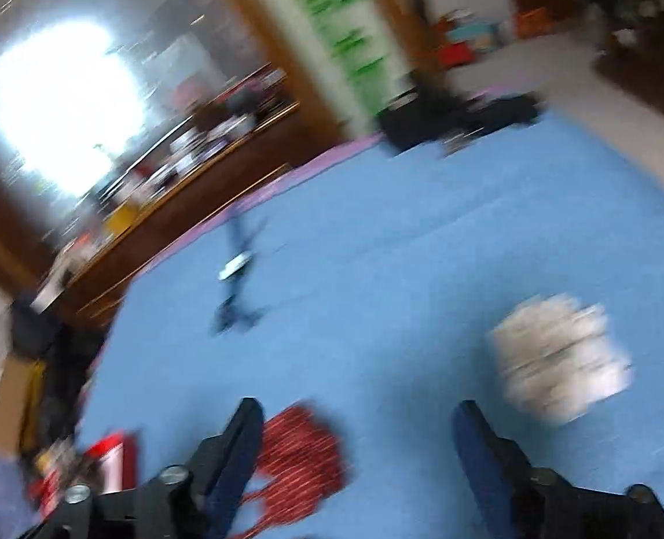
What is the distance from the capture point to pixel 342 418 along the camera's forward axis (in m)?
0.262

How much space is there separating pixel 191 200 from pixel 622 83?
2684 mm

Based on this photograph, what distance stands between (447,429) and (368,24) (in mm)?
847

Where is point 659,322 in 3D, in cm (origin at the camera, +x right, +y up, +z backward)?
(23.4, -3.0, -17.2)

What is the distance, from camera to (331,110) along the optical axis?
2.396 feet

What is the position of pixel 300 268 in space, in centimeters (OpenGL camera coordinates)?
(-3.8, 0.1, -42.7)

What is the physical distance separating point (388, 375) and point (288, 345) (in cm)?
12.0

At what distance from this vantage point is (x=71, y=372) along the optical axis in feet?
3.312

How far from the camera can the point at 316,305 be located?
1.211ft

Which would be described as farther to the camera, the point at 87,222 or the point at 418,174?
the point at 87,222

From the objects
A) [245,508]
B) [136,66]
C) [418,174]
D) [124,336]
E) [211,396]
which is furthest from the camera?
[136,66]

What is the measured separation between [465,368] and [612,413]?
115 millimetres

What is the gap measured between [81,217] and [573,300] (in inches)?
42.96

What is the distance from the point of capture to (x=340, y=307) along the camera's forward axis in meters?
0.348

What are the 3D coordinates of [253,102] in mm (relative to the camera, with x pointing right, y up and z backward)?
(-180, 379, -727)

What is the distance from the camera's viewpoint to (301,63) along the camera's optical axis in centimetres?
65.1

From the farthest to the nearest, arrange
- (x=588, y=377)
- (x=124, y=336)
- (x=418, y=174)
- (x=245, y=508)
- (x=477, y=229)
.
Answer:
(x=124, y=336) > (x=418, y=174) > (x=477, y=229) > (x=245, y=508) > (x=588, y=377)

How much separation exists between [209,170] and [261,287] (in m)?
0.449

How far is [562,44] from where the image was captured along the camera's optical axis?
94.87 inches

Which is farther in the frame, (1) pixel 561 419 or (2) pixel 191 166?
(2) pixel 191 166

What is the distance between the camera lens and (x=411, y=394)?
0.248 meters

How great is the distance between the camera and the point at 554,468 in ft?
0.519

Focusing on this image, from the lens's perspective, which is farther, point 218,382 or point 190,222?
point 190,222
